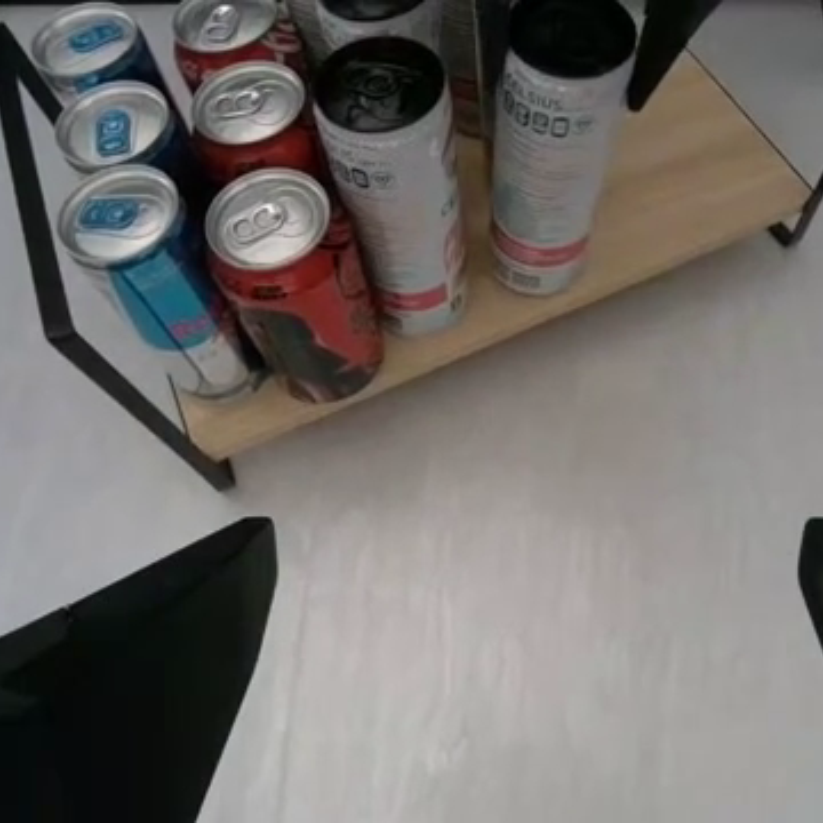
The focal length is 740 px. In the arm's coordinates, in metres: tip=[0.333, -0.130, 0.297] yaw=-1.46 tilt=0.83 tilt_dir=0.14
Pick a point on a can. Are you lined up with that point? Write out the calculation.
Can: at (565, 158)
Where the gripper would land if lowered straight down: (504, 731)
Offset right in the picture: about 0.031 m
Offset up in the picture: about 0.227 m
Picture right, in the arm's axes = (cos(yaw), sin(yaw)) = (cos(-1.46), sin(-1.46)) = (0.111, -0.994)
Picture up, in the arm's axes = (-sin(yaw), cos(yaw)) = (0.994, 0.111)
Move = offset right * picture right + offset up * picture up = 0.031 * (0.111, -0.994) + 0.227 * (0.994, 0.111) = (0.229, -0.006) m
Goal = tip + move = (0.333, -0.130) + (0.229, -0.006) = (0.562, -0.136) m
Distance to move = sqrt(0.229^2 + (-0.006)^2) = 0.229 m
Lined up (within 0.02 m)? 0.229 >= 0.02, so no
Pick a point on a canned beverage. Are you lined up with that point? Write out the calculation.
Canned beverage: at (382, 101)
Where the gripper would land if lowered straight down: (504, 731)
Offset right in the picture: about -0.046 m
Offset up in the picture: about 0.216 m
Picture right, in the arm's axes = (cos(yaw), sin(yaw)) = (cos(-1.46), sin(-1.46)) = (0.111, -0.994)
Picture up, in the arm's axes = (-sin(yaw), cos(yaw)) = (0.994, 0.111)
Move = offset right * picture right + offset up * picture up = -0.046 * (0.111, -0.994) + 0.216 * (0.994, 0.111) = (0.210, 0.070) m
Goal = tip + move = (0.333, -0.130) + (0.210, 0.070) = (0.543, -0.060) m
Distance to move = sqrt(0.210^2 + 0.070^2) = 0.221 m
Lined up (within 0.02 m)? 0.221 >= 0.02, so no
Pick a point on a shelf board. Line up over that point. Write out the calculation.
Shelf board: at (702, 186)
Where the gripper would land if lowered straight down: (504, 731)
Offset right in the picture: about 0.131 m
Offset up in the picture: about 0.310 m
Picture right, in the arm's axes = (cos(yaw), sin(yaw)) = (cos(-1.46), sin(-1.46)) = (0.111, -0.994)
Picture up, in the arm's axes = (-sin(yaw), cos(yaw)) = (0.994, 0.111)
Move = offset right * picture right + offset up * picture up = 0.131 * (0.111, -0.994) + 0.310 * (0.994, 0.111) = (0.323, -0.096) m
Goal = tip + move = (0.333, -0.130) + (0.323, -0.096) = (0.656, -0.226) m
Distance to move = sqrt(0.323^2 + (-0.096)^2) = 0.337 m
Already lined up (within 0.02 m)? 0.337 >= 0.02, so no
